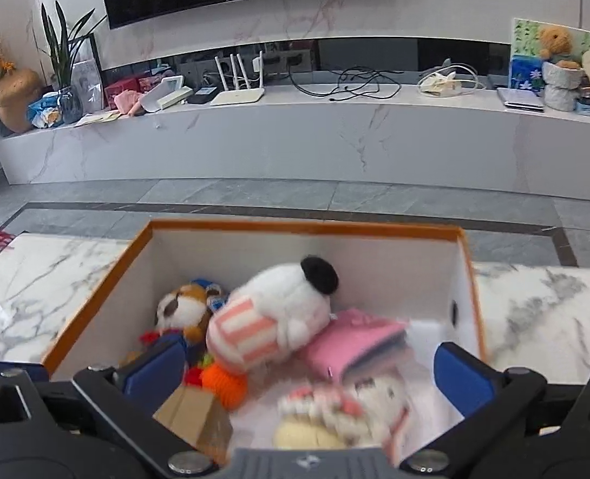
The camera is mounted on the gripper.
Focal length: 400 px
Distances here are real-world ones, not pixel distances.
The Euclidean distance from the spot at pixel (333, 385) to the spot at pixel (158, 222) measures 22.7 cm.
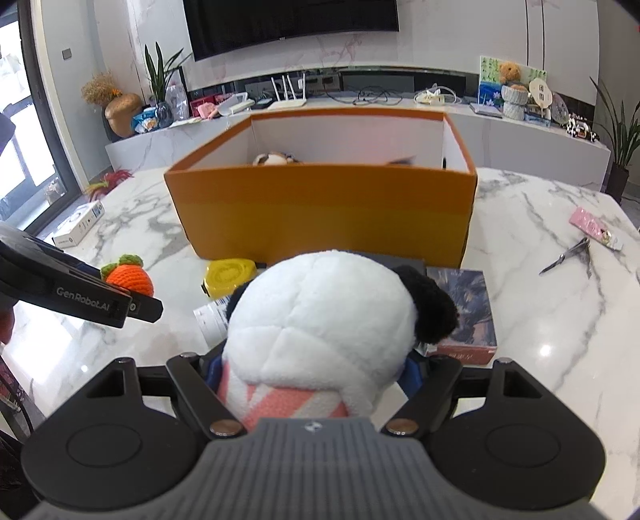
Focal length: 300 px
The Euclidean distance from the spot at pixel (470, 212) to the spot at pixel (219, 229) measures 24.0 cm.
